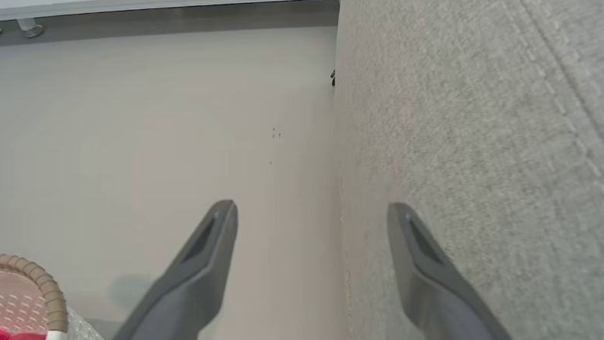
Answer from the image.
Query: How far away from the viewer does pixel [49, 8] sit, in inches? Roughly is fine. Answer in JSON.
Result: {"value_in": 24}
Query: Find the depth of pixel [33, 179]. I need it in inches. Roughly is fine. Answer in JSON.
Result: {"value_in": 20}
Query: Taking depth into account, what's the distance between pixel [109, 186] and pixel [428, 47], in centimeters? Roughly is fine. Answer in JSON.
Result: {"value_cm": 46}
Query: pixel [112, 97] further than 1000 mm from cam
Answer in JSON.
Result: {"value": false}
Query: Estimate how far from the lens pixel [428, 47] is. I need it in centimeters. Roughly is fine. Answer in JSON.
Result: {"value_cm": 15}
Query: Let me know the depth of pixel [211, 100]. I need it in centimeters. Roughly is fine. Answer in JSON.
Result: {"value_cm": 57}
